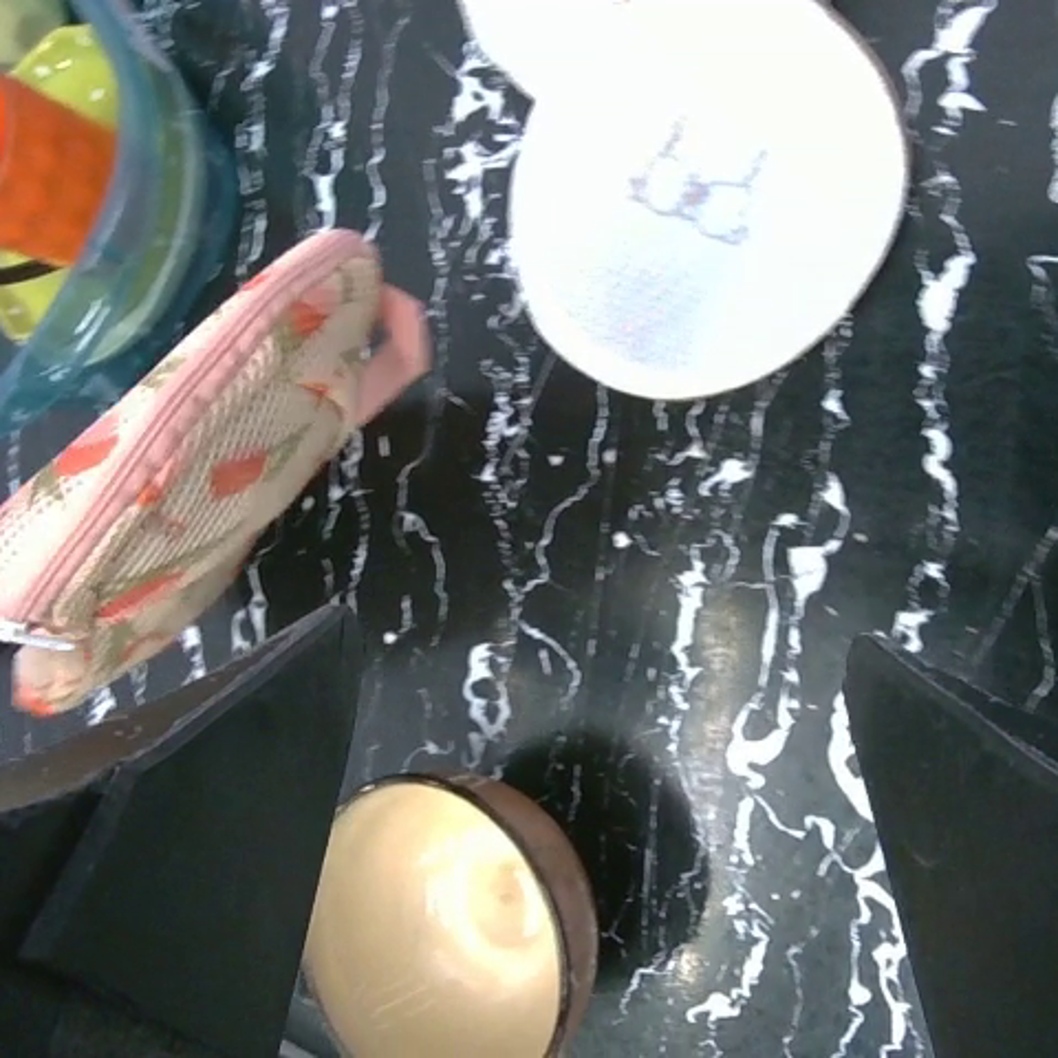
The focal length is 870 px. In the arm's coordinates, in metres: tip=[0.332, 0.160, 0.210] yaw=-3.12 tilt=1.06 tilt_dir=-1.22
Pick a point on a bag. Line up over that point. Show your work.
Bag: at (133, 530)
Spot straight below the gripper: (867, 636)
Error right in the picture ≈ -0.150 m
Error up in the picture ≈ 0.031 m
Picture right, in the arm's axes = (cos(yaw), sin(yaw)) = (cos(-3.12), sin(-3.12)) = (-1.000, -0.022)
Picture up, in the arm's axes = (-sin(yaw), cos(yaw)) = (0.022, -1.000)
Move = error right × picture right + error up × picture up = -0.150 × (-1.000, -0.022) + 0.031 × (0.022, -1.000) = (0.151, -0.028) m
New position = tip + move = (0.332, 0.160) + (0.151, -0.028) = (0.483, 0.132) m
Distance to move = √(0.151² + (-0.028)²) = 0.154 m
Lined up to begin with (within 0.02 m)? 0.154 ≥ 0.02, so no
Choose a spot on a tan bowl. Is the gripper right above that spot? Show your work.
Tan bowl: at (455, 937)
Spot straight below the gripper: (867, 636)
Error right in the picture ≈ -0.182 m
Error up in the picture ≈ -0.133 m
Picture right, in the arm's axes = (cos(yaw), sin(yaw)) = (cos(-3.12), sin(-3.12)) = (-1.000, -0.022)
Picture up, in the arm's axes = (-sin(yaw), cos(yaw)) = (0.022, -1.000)
Move = error right × picture right + error up × picture up = -0.182 × (-1.000, -0.022) + (-0.133) × (0.022, -1.000) = (0.179, 0.137) m
New position = tip + move = (0.332, 0.160) + (0.179, 0.137) = (0.511, 0.297) m
Distance to move = √(0.179² + 0.137²) = 0.225 m
Lined up (within 0.02 m)? 0.225 ≥ 0.02, so no
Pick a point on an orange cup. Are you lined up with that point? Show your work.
Orange cup: at (14, 166)
Spot straight below the gripper: (867, 636)
Error right in the picture ≈ -0.377 m
Error up in the picture ≈ 0.233 m
Picture right, in the arm's axes = (cos(yaw), sin(yaw)) = (cos(-3.12), sin(-3.12)) = (-1.000, -0.022)
Picture up, in the arm's axes = (-sin(yaw), cos(yaw)) = (0.022, -1.000)
Move = error right × picture right + error up × picture up = -0.377 × (-1.000, -0.022) + 0.233 × (0.022, -1.000) = (0.382, -0.225) m
New position = tip + move = (0.332, 0.160) + (0.382, -0.225) = (0.714, -0.065) m
Distance to move = √(0.382² + (-0.225)²) = 0.443 m
Lined up (within 0.02 m)? 0.443 ≥ 0.02, so no
